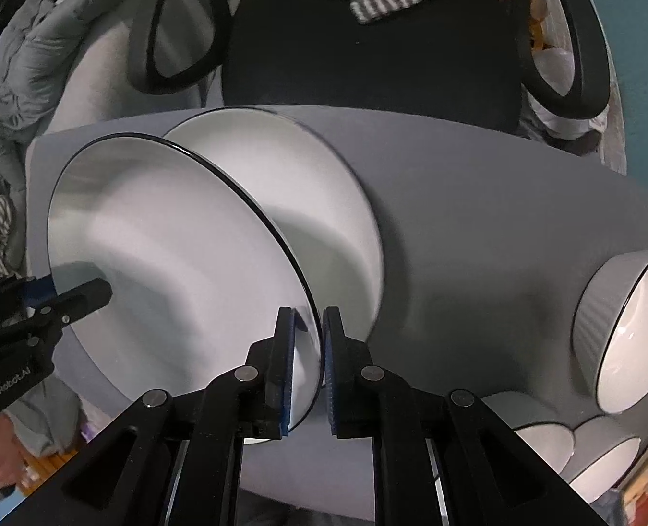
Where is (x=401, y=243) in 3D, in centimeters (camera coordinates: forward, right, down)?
(17.1, 4.6, -1.1)

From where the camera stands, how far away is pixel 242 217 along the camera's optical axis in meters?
0.110

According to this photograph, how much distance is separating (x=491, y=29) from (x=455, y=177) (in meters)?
0.361

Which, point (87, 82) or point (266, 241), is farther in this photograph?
point (87, 82)

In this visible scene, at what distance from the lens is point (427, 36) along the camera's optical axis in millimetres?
313

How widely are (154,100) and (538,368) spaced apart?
0.958 m

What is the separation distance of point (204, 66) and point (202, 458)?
0.494 m

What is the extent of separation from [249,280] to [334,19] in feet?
1.395

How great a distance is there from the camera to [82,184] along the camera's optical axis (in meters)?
0.107

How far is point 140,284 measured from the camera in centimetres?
14.1

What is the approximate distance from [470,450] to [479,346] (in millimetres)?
145

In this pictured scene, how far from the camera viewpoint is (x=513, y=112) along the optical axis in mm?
313

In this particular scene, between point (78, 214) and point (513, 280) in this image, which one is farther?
point (513, 280)

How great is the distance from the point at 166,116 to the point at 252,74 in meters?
0.257

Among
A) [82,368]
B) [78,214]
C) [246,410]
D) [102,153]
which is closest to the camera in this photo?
[246,410]

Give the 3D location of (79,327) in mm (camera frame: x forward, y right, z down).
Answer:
(134, -150, 44)

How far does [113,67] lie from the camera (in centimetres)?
47.9

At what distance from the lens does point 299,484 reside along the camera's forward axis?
0.238m

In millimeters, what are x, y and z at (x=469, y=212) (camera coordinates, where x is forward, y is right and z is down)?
(159, 87, -29)

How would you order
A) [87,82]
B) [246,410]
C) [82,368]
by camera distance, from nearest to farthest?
[246,410] < [82,368] < [87,82]

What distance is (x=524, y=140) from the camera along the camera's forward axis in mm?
141

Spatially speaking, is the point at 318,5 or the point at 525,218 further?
the point at 318,5

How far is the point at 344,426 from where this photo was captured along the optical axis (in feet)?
0.218
